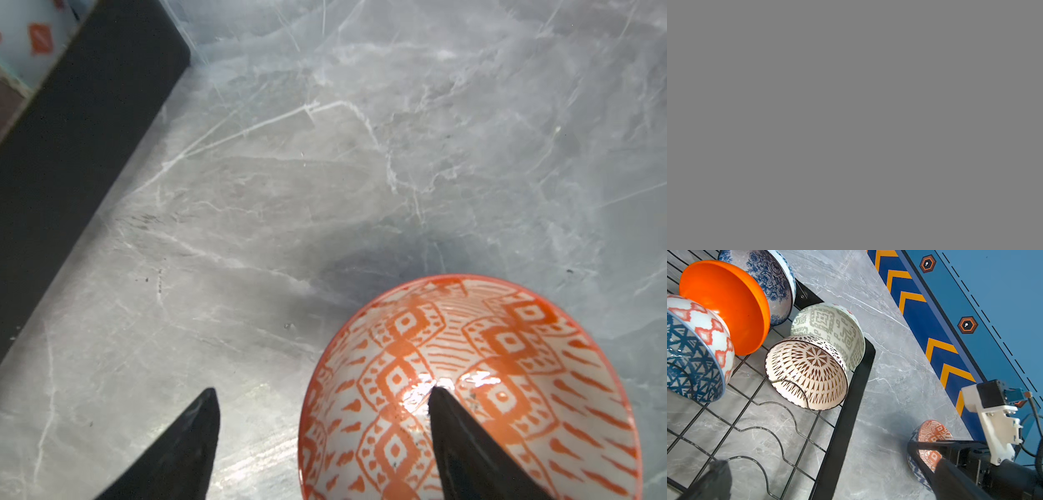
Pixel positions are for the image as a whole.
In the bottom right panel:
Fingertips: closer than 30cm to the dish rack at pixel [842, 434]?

yes

